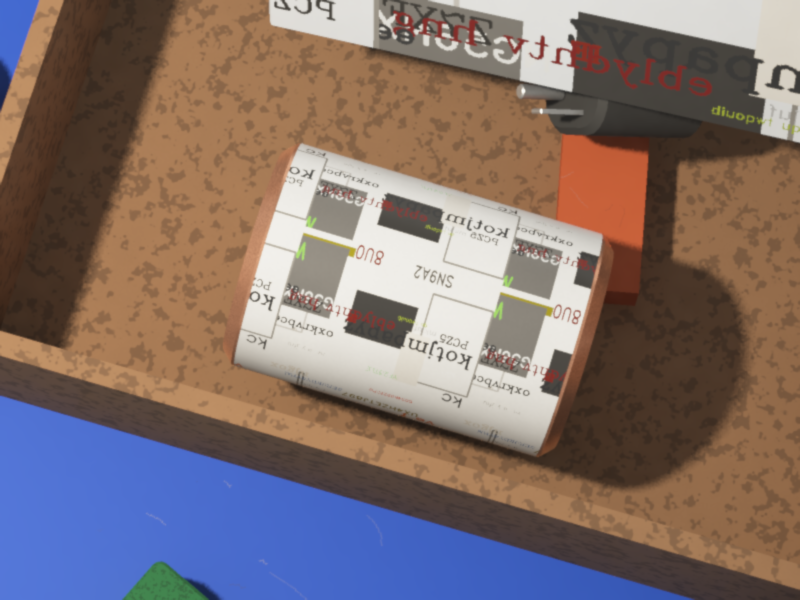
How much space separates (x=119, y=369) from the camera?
2.979 feet

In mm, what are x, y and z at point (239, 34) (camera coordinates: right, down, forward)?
(-55, -91, 1010)

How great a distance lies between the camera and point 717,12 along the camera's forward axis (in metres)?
0.89

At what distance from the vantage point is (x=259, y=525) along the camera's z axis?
0.97 meters

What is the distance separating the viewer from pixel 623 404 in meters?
0.98

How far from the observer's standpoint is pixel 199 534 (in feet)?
3.19

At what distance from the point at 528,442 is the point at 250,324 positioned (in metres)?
0.10

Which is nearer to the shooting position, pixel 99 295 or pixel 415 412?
pixel 415 412

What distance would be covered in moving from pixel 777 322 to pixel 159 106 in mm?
222

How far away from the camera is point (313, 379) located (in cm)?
92.1

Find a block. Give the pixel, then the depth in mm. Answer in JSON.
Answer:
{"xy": [607, 201], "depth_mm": 977}

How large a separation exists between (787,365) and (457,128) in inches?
5.42

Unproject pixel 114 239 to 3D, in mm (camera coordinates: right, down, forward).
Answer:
(-96, -20, 992)

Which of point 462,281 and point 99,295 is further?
point 99,295

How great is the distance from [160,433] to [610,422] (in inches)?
5.88

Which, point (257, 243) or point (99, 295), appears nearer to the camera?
point (257, 243)

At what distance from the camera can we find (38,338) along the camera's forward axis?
3.229ft

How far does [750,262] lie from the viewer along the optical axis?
38.96 inches
